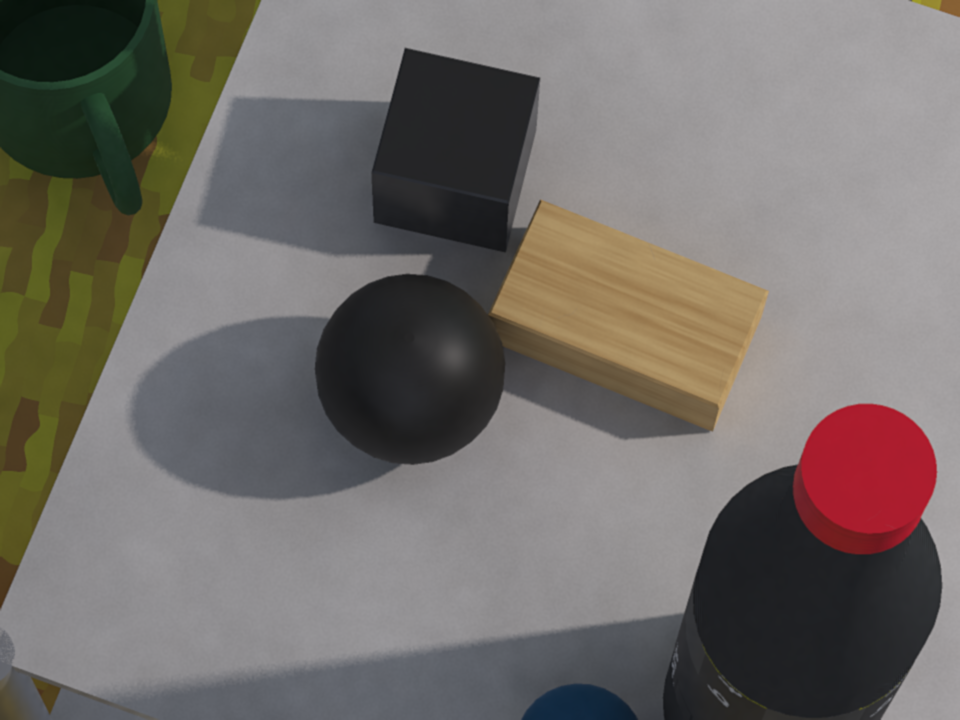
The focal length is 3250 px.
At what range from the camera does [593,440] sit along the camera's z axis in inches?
37.77

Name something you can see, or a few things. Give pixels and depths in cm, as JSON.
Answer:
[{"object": "block", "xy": [627, 314], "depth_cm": 94.7}, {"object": "bottle", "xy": [815, 581], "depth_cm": 75.4}]

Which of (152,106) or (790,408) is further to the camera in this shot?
(152,106)

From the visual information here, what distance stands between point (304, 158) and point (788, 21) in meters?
0.156

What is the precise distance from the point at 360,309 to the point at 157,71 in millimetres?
349

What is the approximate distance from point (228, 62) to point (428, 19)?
30.3 cm

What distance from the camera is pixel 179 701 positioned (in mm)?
932

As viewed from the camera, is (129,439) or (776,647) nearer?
(776,647)

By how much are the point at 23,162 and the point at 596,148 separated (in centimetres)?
35.6

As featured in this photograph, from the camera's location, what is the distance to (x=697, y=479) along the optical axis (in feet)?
3.136

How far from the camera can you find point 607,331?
3.102 ft

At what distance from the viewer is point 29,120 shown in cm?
122.5

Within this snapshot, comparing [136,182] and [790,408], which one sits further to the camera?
[136,182]

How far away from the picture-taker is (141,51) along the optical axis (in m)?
1.209

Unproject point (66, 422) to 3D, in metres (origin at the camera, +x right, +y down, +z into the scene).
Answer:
(-0.158, 0.024, 1.244)

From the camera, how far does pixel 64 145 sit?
124.4 centimetres

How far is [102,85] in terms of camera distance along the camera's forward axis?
1.204 m

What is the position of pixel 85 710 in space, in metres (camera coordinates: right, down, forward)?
(-0.129, 0.115, 1.066)
